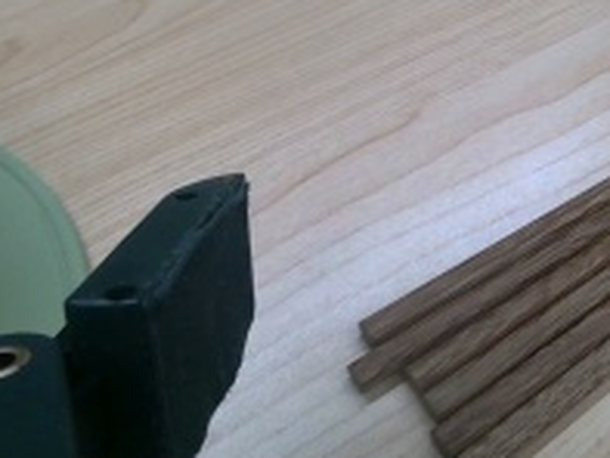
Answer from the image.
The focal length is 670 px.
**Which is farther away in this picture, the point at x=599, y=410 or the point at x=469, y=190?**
point at x=469, y=190

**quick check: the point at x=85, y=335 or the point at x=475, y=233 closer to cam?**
point at x=85, y=335

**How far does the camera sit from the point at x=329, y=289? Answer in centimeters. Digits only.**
16.9

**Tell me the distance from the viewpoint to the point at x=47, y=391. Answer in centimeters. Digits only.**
6.6

